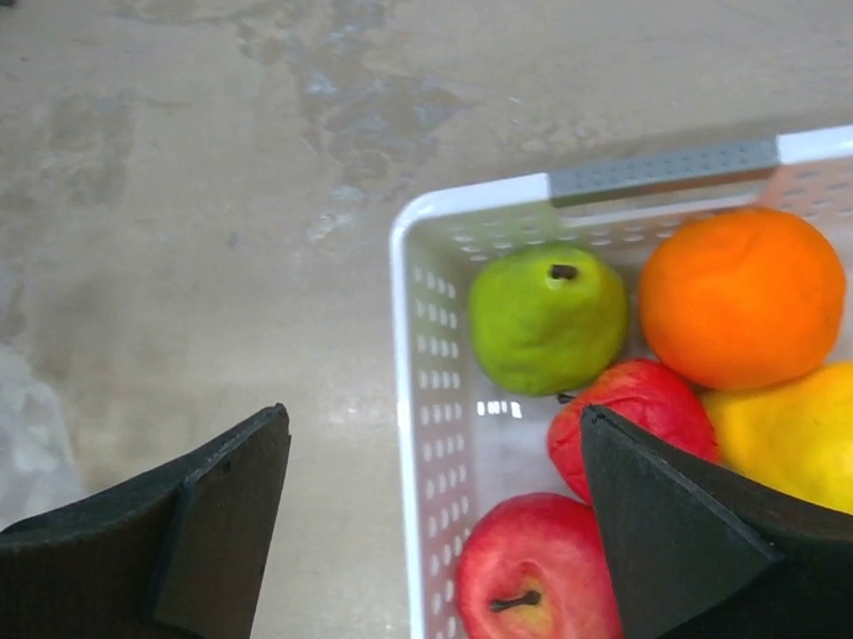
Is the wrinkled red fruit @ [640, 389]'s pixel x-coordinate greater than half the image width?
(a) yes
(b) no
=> a
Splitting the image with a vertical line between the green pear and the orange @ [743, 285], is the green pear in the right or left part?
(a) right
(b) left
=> b
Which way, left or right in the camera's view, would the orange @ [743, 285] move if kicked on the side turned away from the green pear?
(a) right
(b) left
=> b
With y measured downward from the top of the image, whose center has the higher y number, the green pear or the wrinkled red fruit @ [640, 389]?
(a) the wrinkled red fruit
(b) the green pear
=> a
